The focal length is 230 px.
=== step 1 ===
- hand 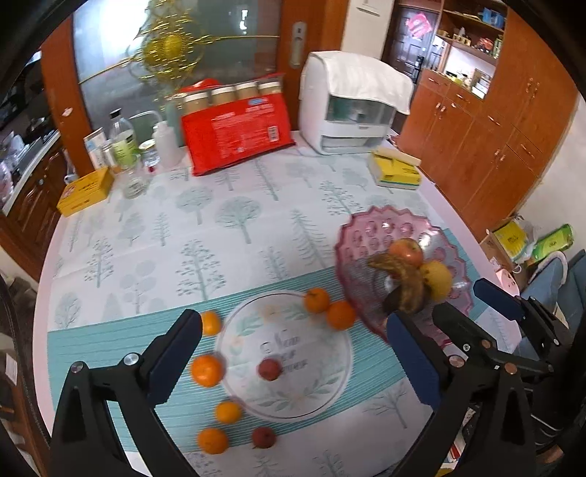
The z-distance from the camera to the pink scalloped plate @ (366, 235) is 39.6 centimetres.
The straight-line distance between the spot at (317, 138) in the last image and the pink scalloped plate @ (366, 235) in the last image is 31.8 centimetres.
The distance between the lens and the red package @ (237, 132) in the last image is 48.1 centimetres.
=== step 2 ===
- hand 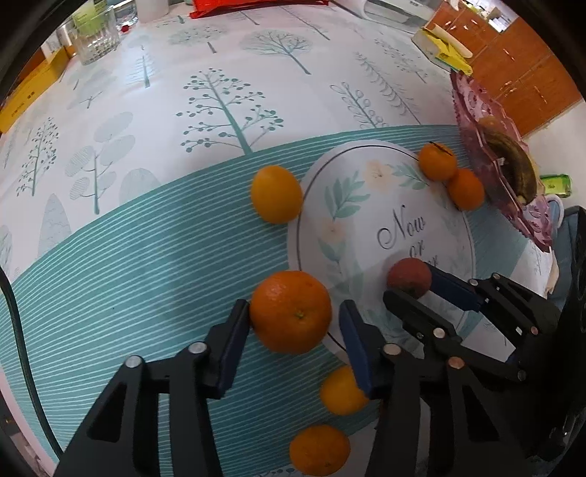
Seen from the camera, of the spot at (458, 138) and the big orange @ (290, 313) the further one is the spot at (458, 138).
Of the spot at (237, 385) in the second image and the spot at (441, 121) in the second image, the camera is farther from the spot at (441, 121) in the second image.
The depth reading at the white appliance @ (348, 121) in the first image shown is 51.4 centimetres.
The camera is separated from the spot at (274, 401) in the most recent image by 12.6 centimetres.
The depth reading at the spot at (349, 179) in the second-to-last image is 55.0 centimetres.
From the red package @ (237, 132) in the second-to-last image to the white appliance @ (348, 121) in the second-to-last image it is 28.6 centimetres.
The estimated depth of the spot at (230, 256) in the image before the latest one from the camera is 39.0 centimetres.
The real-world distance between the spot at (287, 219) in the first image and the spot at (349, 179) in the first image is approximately 22.0 centimetres.
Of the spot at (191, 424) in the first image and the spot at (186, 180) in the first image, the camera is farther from the spot at (186, 180) in the first image.
